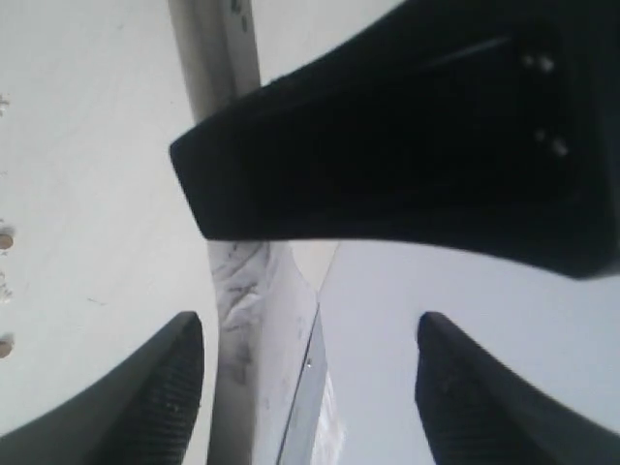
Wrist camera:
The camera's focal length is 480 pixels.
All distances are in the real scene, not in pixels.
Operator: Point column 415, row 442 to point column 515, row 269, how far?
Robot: about 7.8 inches
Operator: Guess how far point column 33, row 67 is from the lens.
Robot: about 9.3 inches
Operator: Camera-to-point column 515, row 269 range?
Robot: about 19.5 inches
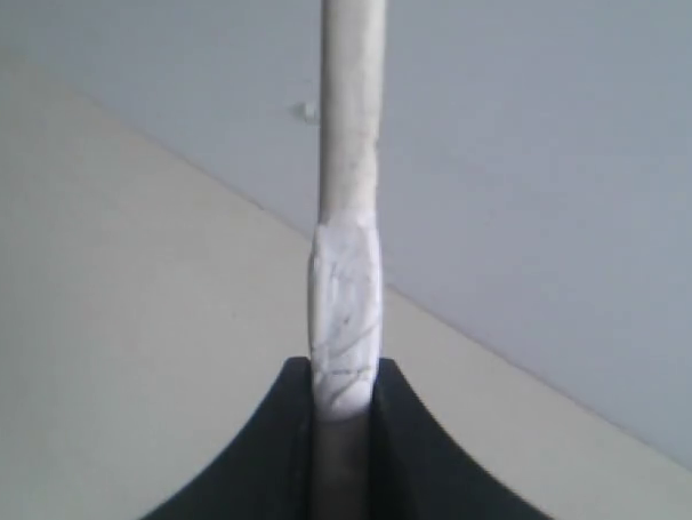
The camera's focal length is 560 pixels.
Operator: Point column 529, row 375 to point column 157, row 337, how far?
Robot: about 12.5 inches
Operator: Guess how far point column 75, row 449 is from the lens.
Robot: about 14.9 inches
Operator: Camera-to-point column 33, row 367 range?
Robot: about 16.2 inches
